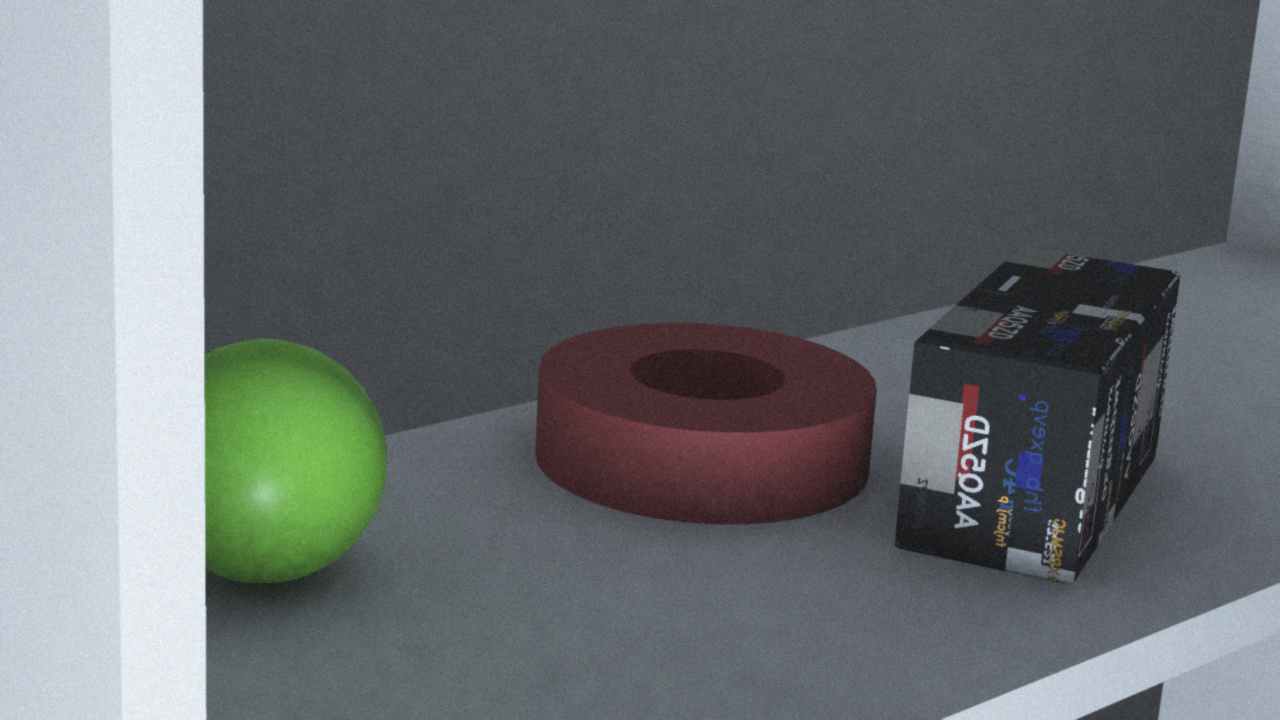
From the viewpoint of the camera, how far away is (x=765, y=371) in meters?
0.477

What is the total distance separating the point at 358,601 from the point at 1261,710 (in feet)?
1.251

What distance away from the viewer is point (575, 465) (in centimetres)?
44.8

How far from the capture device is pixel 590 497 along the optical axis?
1.467ft

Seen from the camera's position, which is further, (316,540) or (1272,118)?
(1272,118)

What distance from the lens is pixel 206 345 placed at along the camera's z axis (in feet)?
12.015

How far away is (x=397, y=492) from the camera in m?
0.446

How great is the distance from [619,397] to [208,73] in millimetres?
3174

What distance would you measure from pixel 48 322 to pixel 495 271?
10.179 ft

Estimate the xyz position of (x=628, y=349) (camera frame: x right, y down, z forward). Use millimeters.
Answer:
(-2, -2, 479)

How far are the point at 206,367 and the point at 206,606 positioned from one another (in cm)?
4.1

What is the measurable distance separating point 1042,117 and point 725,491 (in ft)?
8.261

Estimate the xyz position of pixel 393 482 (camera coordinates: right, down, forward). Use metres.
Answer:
(-0.049, 0.024, 0.451)

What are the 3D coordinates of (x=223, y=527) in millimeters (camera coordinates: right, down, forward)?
(-70, 28, 381)

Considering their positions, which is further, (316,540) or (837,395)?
(837,395)

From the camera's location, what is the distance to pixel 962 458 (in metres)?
0.422

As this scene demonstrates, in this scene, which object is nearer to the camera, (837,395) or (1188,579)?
(1188,579)

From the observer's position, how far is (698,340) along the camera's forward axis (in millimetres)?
487

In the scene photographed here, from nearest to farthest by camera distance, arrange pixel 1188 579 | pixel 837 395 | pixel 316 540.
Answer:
pixel 316 540
pixel 1188 579
pixel 837 395

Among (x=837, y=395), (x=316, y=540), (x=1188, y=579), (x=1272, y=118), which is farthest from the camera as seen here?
(x=1272, y=118)

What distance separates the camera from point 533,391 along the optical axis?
11.067 feet

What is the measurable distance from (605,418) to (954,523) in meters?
0.070

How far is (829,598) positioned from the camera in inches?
16.12
